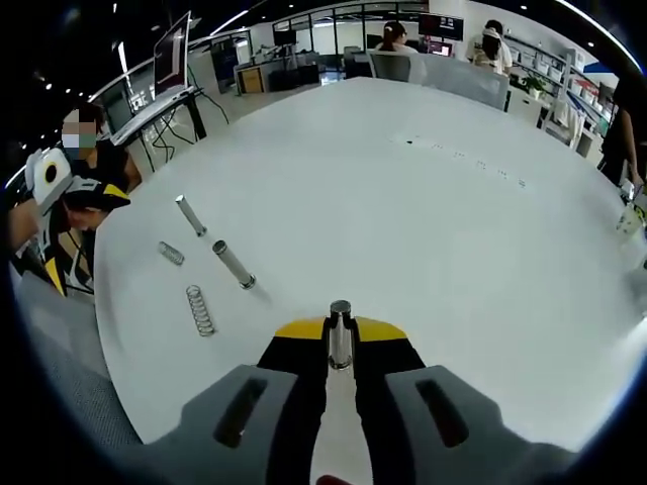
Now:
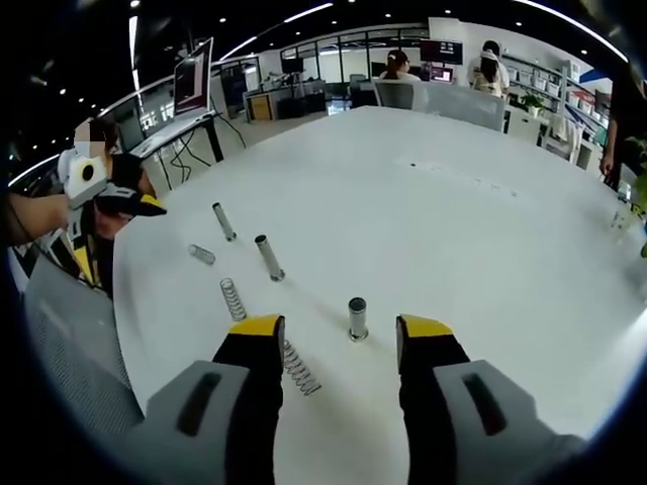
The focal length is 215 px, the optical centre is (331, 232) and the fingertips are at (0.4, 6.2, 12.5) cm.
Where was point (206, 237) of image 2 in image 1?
[177, 233]
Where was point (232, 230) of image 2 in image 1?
[201, 225]
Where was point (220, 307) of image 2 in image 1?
[188, 317]
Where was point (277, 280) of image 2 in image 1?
[247, 287]
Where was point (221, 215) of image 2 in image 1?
[187, 210]
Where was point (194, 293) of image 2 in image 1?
[164, 300]
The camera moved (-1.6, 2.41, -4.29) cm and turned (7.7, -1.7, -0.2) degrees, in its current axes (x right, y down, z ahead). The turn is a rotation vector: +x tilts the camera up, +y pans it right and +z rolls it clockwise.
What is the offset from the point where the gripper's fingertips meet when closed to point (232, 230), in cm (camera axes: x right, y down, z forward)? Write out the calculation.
In image 1: (201, 225)
Lens distortion: too large to triangulate
Depth by eye ≈ 28.4 cm
Right of the camera ≈ -14.3 cm
Down from the camera ≈ -0.3 cm
Offset = (right, down, depth) - fingertips = (-14.3, -0.3, 28.4) - (0.4, 6.2, 12.5) = (-14.7, -6.5, 15.9) cm
Between the fingers? no
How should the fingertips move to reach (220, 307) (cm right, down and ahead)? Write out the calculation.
In image 1: (188, 317)
Lens distortion: too large to triangulate
Depth by eye ≈ 20.0 cm
Right of the camera ≈ -12.0 cm
Down from the camera ≈ 8.1 cm
Offset = (right, down, depth) - fingertips = (-12.0, 8.1, 20.0) - (0.4, 6.2, 12.5) = (-12.4, 1.9, 7.5) cm
Between the fingers? no
